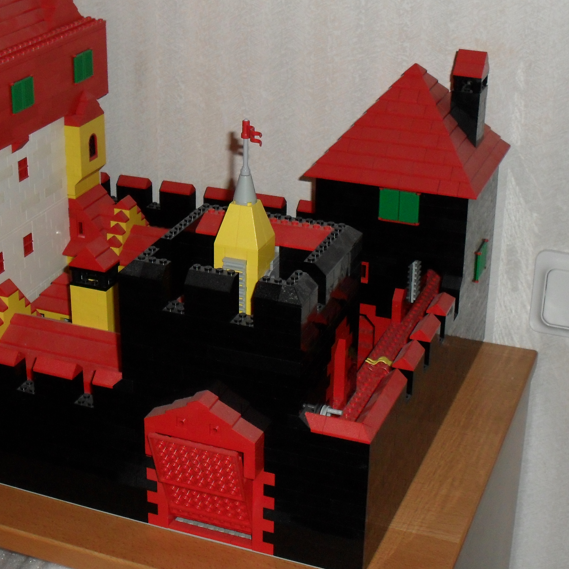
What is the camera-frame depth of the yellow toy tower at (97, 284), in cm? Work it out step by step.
Edges: (99, 237), (99, 329)
Physical size across the line of sight: about 7.0 cm
Size in pixels = 329 - 237 = 92 px
Focal length: about 1150 px
Depth = focal length * physical size / size in pixels = 1150 * 7.0 / 92 = 87.5 cm
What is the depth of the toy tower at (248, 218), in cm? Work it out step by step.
Edges: (245, 120), (245, 315)
Physical size across the line of sight: about 13.3 cm
Size in pixels = 315 - 120 = 195 px
Depth = focal length * physical size / size in pixels = 1150 * 13.3 / 195 = 78.4 cm
